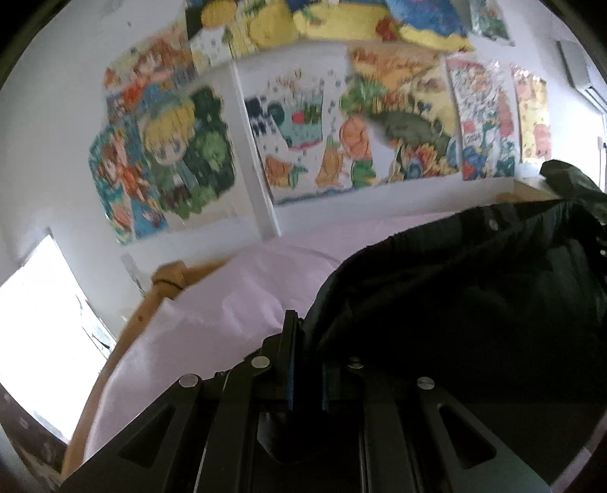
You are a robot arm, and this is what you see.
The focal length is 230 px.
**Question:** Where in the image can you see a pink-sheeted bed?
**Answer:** [228, 303]

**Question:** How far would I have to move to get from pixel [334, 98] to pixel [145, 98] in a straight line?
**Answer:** 49.5 cm.

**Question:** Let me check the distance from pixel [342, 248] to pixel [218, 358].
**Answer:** 30.4 cm.

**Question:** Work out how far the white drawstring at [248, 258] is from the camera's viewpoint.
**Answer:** Not visible.

